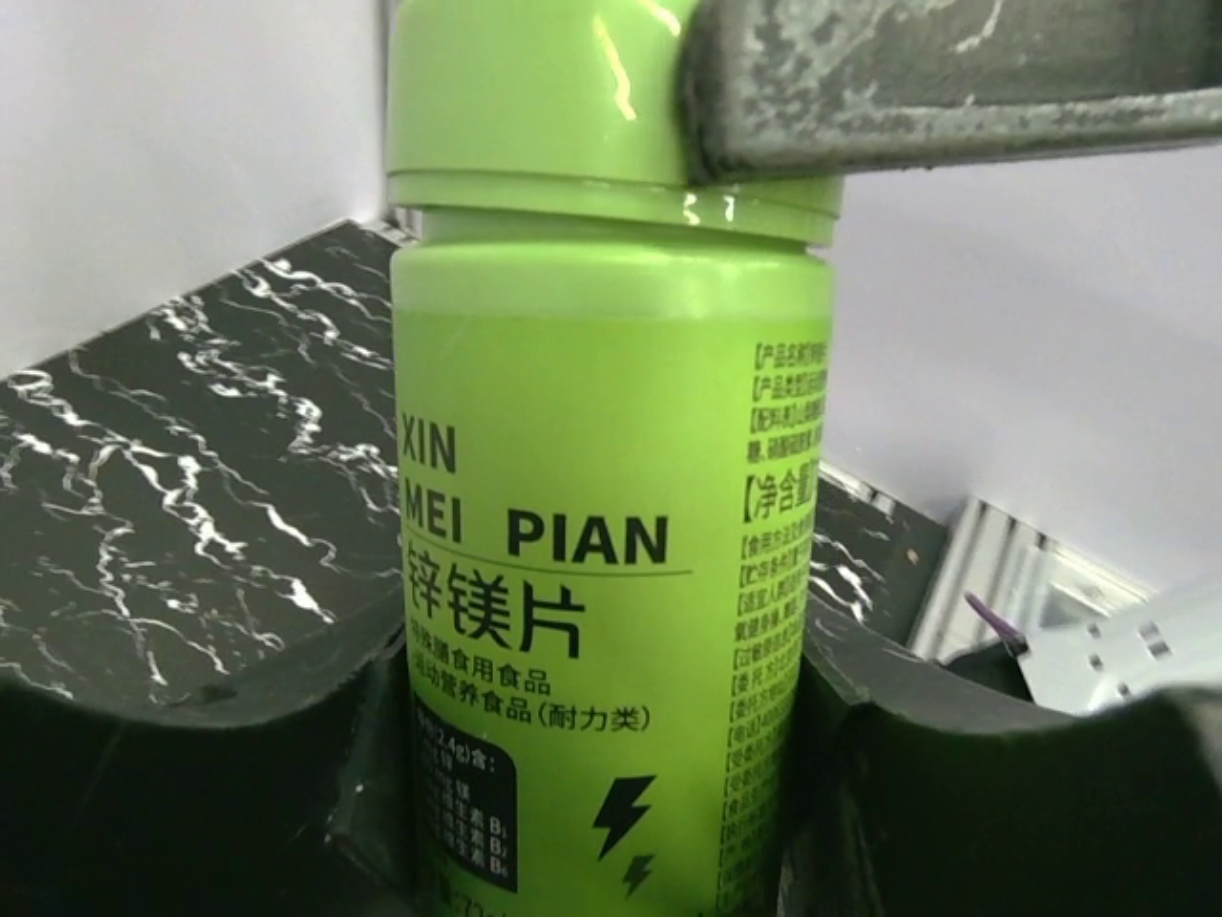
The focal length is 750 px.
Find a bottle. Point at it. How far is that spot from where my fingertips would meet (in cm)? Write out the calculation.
Where the fingertips would meet: pixel (604, 562), depth ~ 14.9 cm
Bottle: pixel (611, 575), depth ~ 6.9 cm
Forward = object depth - fingertip depth = 6.9 - 14.9 = -8.0 cm
Right of the fingertips ~ 0.2 cm
Down from the fingertips ~ -0.9 cm
Distance = sqrt(forward**2 + right**2 + down**2) = sqrt((-8.0)**2 + 0.2**2 + (-0.9)**2) = 8.1 cm
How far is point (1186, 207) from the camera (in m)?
0.509
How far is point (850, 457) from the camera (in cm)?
76.1
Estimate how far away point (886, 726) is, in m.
0.067
